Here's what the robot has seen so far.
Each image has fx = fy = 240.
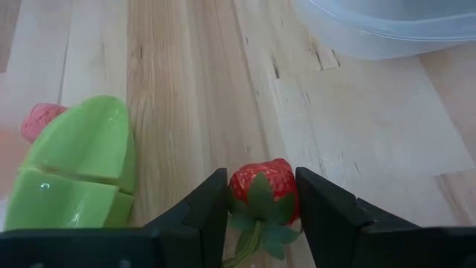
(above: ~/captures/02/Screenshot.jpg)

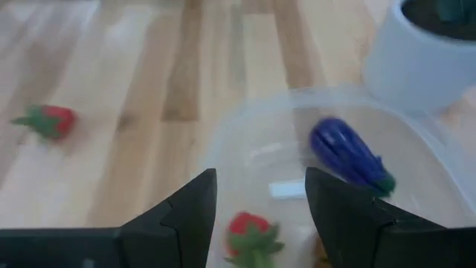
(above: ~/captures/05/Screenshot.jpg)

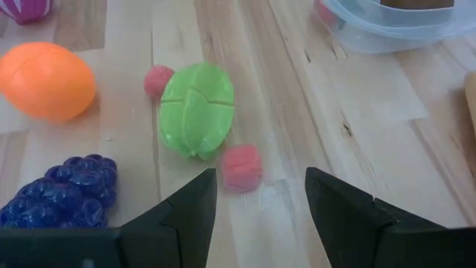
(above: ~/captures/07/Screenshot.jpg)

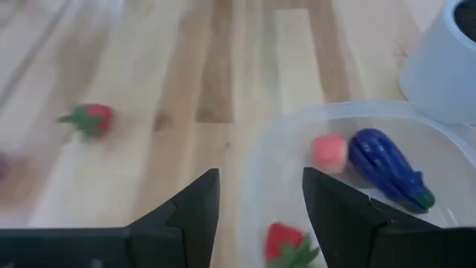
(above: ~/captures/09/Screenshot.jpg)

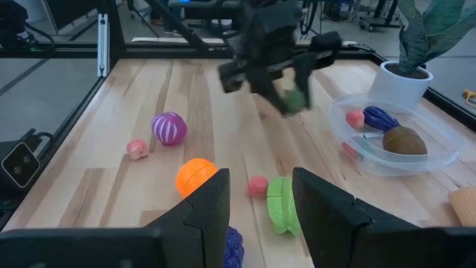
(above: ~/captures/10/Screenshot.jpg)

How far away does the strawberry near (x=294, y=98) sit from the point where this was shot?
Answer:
33.4 cm
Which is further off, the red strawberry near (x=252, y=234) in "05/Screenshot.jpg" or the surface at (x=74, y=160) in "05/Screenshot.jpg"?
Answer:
the surface at (x=74, y=160) in "05/Screenshot.jpg"
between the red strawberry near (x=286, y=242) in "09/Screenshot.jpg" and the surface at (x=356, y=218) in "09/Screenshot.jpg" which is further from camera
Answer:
the red strawberry near (x=286, y=242) in "09/Screenshot.jpg"
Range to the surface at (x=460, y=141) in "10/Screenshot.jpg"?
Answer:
42.7 cm
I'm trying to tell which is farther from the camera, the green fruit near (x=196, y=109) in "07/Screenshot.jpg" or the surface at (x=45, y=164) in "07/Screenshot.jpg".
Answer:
the surface at (x=45, y=164) in "07/Screenshot.jpg"
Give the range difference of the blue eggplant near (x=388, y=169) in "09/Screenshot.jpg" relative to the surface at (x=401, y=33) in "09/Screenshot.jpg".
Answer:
-12.1 cm
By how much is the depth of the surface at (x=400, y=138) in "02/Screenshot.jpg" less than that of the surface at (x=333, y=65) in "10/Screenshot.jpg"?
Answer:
55.2 cm
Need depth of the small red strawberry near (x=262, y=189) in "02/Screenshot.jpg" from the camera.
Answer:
9.1 cm
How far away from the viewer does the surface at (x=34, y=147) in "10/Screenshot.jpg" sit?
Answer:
31.8 cm
